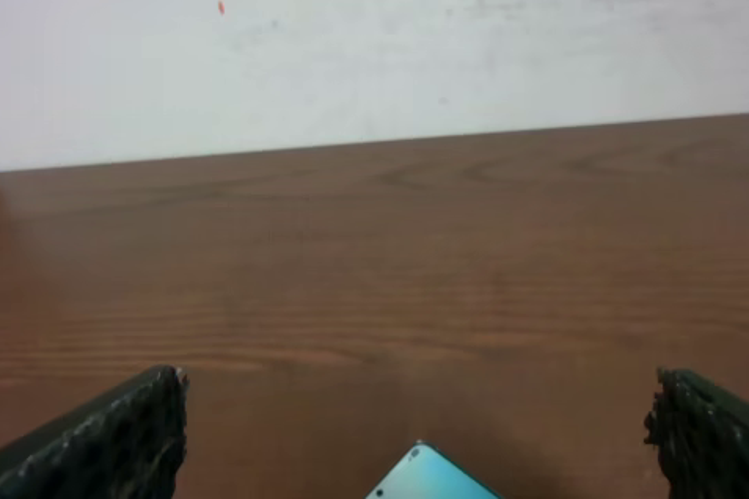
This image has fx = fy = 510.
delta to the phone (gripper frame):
right by 4 mm, down by 149 mm, forward by 95 mm
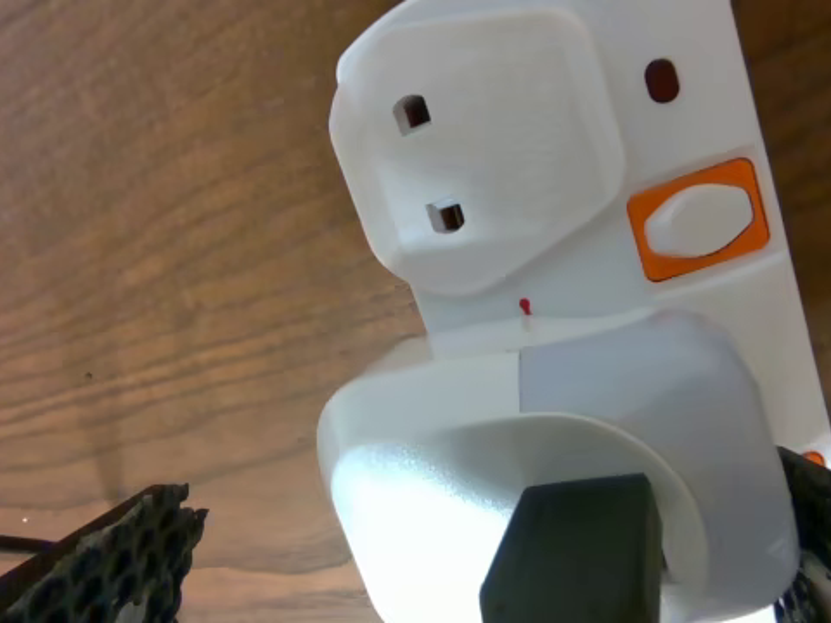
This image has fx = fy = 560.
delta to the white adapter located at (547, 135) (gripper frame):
right by 16 mm, up by 59 mm, forward by 21 mm
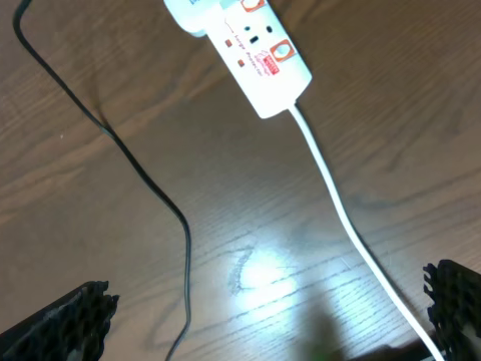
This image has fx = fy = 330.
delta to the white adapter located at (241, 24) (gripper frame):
left by 16 mm, up by 77 mm, forward by 264 mm
